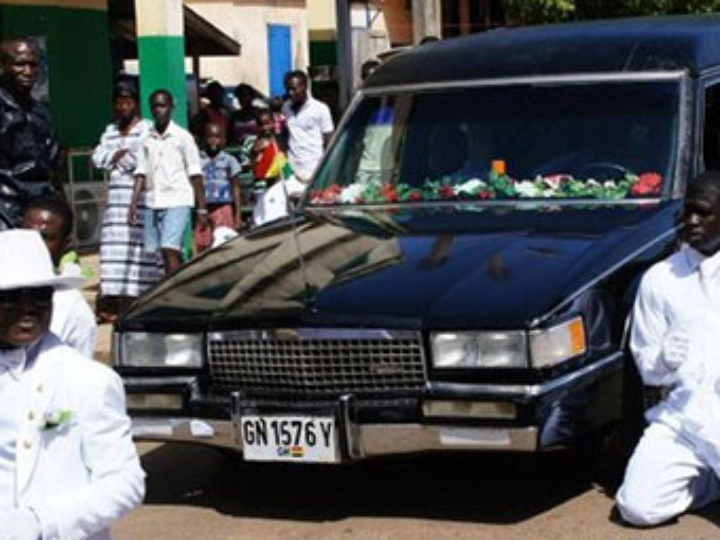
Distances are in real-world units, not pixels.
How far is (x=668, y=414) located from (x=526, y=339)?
75 cm

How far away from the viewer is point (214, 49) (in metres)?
21.4

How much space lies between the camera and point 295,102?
597 inches

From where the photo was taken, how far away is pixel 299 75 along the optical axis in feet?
49.9

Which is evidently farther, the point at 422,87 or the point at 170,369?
the point at 422,87

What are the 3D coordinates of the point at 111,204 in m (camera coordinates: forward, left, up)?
(11.95, 1.76, 0.46)

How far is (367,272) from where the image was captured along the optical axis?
678cm

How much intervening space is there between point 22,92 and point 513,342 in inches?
149

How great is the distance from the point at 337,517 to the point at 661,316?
1544mm

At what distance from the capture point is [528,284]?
6407 mm

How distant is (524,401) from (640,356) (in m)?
0.61

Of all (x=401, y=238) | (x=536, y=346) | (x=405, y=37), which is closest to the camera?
(x=536, y=346)

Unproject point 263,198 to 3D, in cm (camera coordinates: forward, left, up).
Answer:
(1372, 78, 59)

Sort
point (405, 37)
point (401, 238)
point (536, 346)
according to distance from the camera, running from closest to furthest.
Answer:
point (536, 346) < point (401, 238) < point (405, 37)

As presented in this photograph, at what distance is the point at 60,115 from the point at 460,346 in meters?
11.3

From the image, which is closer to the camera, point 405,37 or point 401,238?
point 401,238

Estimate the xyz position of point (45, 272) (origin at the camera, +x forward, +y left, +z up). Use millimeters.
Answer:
(4651, 868, -6)

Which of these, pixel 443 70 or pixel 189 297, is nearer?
pixel 189 297

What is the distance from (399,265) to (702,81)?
205cm

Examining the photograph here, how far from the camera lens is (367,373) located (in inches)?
252

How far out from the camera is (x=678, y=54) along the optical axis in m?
8.03

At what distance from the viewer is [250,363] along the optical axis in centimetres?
662

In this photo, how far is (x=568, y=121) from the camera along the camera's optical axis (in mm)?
7927
